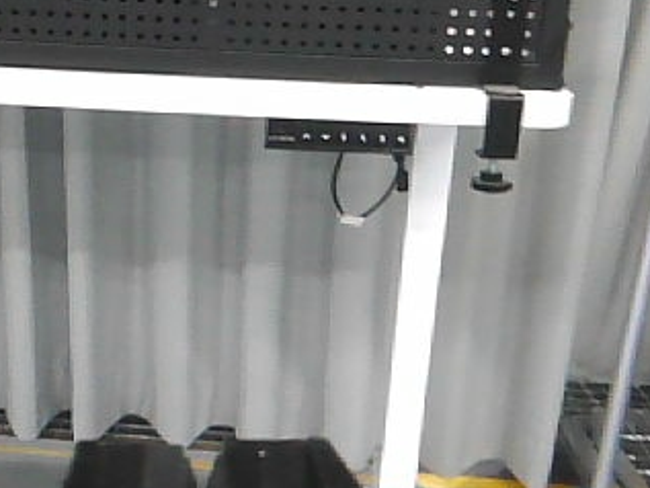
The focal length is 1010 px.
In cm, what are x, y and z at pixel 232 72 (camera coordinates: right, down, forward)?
(-8.2, -15.2, 89.9)

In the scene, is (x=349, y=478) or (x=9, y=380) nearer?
(x=349, y=478)

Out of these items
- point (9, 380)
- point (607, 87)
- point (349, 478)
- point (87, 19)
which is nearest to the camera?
point (349, 478)

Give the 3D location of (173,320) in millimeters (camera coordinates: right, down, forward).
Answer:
(-259, 133, 1721)

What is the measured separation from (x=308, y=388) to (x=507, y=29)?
3.391 ft

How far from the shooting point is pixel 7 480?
1707 mm

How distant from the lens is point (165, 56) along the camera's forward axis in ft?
2.919

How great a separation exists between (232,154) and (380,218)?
0.260m

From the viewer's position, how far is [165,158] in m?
1.611

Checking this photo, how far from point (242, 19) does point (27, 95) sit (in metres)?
0.200

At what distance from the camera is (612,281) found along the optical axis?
6.197 ft

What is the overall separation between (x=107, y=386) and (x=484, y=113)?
3.605 ft

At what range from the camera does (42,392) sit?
1782 millimetres

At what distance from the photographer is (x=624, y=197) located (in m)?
1.805

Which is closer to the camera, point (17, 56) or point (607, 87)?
point (17, 56)

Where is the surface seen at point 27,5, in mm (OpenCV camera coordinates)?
(-259, -209, 864)

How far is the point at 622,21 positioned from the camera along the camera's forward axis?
5.160ft

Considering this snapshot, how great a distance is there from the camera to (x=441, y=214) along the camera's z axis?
46.85 inches

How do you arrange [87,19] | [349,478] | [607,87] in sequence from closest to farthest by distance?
[349,478]
[87,19]
[607,87]

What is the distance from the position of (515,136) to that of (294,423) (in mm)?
1050

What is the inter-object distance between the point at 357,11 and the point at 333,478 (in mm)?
811

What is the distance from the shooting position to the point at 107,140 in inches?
63.41
